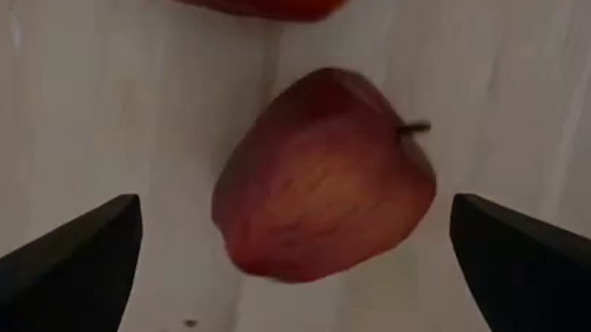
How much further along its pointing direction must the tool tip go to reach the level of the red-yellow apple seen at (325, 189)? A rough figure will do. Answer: 0.04 m
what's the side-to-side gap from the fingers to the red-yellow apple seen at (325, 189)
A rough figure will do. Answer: right 0.01 m
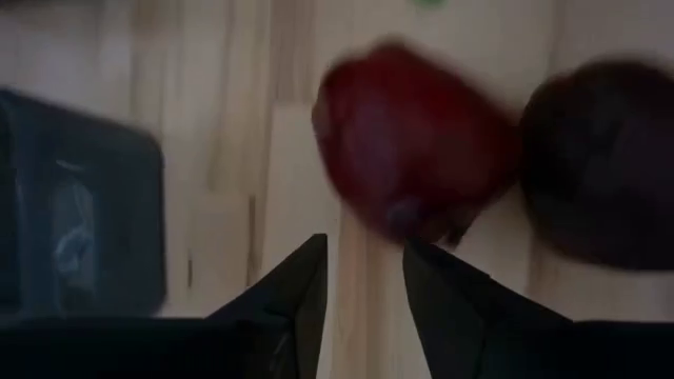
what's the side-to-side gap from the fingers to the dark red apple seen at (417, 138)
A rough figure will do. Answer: right 0.02 m
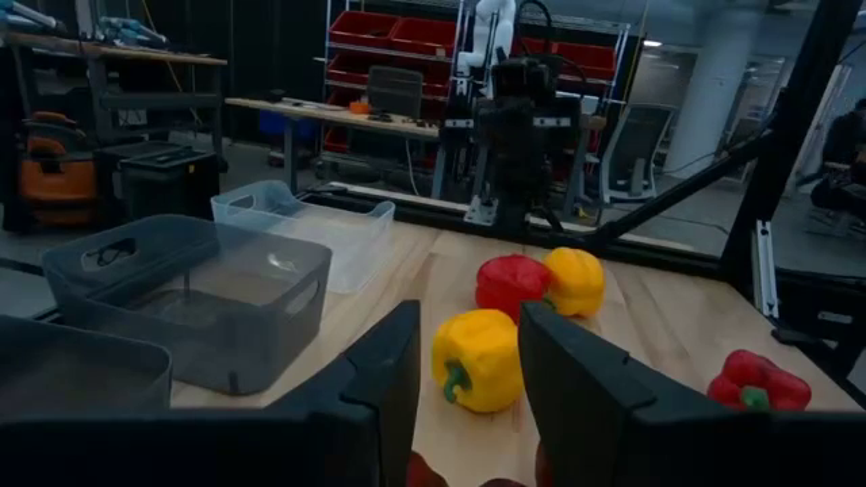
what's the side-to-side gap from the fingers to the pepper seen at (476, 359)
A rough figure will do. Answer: right 0.02 m
